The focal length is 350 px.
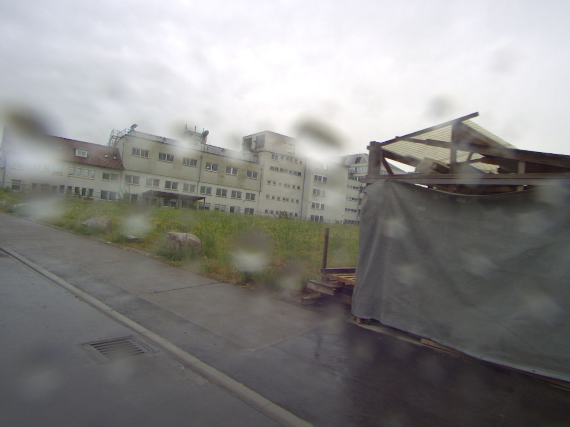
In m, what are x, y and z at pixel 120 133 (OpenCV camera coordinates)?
(-30.83, -14.35, 68.40)

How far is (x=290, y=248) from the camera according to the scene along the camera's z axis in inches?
445

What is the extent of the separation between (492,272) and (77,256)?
8.55 metres

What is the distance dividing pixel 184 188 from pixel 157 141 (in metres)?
14.0

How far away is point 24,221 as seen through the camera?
51.6 feet

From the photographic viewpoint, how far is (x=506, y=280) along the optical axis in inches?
143

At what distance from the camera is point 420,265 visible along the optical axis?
4.34m

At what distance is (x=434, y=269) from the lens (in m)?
4.19

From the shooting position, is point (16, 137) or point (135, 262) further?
point (16, 137)

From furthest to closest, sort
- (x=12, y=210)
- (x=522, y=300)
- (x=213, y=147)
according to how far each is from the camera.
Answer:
(x=213, y=147), (x=12, y=210), (x=522, y=300)

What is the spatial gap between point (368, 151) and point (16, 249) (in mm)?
8688

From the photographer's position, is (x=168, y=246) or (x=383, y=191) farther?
(x=168, y=246)

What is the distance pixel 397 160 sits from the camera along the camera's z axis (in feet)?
17.5

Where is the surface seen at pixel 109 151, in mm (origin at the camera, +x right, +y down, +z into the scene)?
(-32001, -10923, 66625)

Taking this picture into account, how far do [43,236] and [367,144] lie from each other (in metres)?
10.7

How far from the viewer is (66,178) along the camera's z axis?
193 ft

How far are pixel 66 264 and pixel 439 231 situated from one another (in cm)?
717

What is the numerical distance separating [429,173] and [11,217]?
741 inches

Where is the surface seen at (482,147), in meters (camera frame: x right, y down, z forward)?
(2.59, -0.83, 4.49)

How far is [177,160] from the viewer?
6921 centimetres

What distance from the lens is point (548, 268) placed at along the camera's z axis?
3.40 m

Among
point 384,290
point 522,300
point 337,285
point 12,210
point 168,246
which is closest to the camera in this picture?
point 522,300

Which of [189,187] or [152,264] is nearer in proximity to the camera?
[152,264]
